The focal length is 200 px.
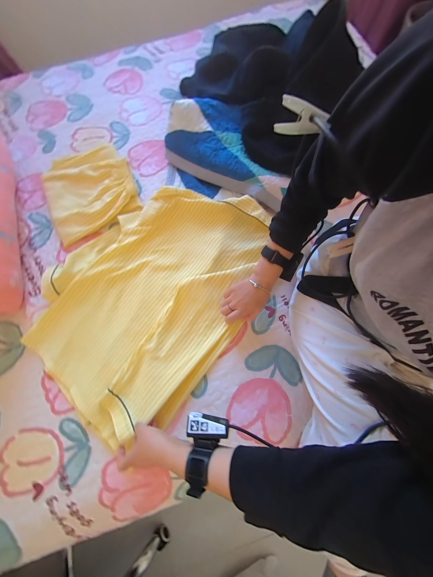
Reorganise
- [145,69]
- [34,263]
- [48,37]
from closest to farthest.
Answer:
1. [34,263]
2. [145,69]
3. [48,37]

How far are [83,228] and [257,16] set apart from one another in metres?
1.064

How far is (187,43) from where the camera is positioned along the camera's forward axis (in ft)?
2.498

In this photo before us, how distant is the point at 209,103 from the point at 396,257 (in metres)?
0.664

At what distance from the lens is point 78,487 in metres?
0.405

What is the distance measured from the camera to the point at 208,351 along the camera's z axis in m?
0.470

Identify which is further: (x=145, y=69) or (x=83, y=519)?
(x=145, y=69)

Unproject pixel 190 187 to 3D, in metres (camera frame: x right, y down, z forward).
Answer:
(-0.078, -0.297, 0.578)

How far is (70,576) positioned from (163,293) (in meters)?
1.050

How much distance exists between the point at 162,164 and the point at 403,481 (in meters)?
0.804

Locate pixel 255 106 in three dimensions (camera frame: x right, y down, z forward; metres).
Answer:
(0.106, -0.488, 0.526)

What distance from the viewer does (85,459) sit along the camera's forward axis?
42.0 cm

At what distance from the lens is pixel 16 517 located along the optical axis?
39.2 cm

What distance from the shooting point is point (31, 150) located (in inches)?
25.45

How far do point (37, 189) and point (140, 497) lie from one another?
0.868 meters

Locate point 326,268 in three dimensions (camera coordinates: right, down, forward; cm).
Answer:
(23.0, -4.2, 40.9)

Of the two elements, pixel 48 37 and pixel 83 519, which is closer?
pixel 83 519

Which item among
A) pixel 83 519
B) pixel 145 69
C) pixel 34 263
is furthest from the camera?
pixel 145 69

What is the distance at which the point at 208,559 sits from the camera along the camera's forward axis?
29.68 inches

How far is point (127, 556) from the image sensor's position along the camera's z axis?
0.711m

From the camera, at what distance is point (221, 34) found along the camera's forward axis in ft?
2.420

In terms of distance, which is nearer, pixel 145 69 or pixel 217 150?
pixel 217 150

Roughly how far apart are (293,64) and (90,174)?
2.042 ft
